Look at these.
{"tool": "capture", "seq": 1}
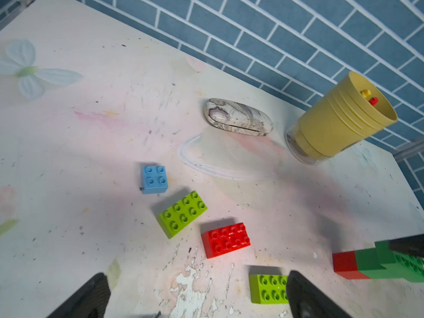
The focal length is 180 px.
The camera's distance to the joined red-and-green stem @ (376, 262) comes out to 28.4 centimeters.
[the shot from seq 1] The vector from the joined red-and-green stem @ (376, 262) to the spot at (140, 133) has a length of 40.3 centimeters.
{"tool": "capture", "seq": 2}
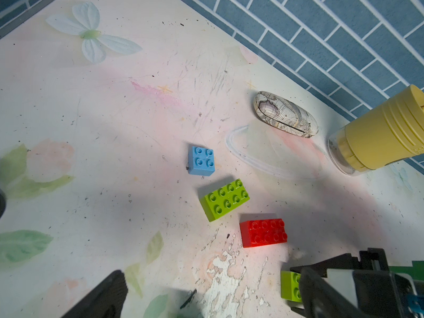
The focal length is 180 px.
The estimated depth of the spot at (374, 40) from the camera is 40.6 centimeters.
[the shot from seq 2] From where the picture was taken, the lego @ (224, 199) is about 23.5 centimeters away.
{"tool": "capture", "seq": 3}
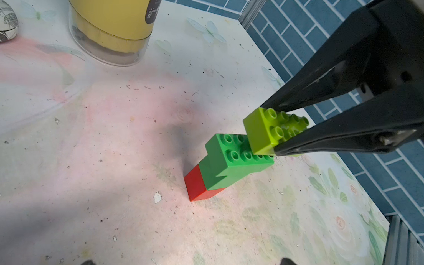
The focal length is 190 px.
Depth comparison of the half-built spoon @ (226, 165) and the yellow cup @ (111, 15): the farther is the yellow cup.
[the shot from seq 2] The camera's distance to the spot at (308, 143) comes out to 40.4 centimeters.
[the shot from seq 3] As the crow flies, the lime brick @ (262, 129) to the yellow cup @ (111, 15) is 21.0 centimeters.
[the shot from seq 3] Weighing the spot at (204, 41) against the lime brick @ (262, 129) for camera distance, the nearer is the lime brick @ (262, 129).
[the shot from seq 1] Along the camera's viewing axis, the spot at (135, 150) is 27.1 centimeters out.
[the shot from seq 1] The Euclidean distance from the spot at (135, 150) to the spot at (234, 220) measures 18.5 centimeters.
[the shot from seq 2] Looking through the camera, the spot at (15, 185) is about 16.8 centimeters away.
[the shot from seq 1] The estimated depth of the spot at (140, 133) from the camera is 29.0 centimeters.
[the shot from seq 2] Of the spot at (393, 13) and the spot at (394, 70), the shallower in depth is the spot at (393, 13).
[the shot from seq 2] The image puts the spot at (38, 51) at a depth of 23.4 centimeters.
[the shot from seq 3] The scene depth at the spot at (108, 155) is 19.6 centimeters.
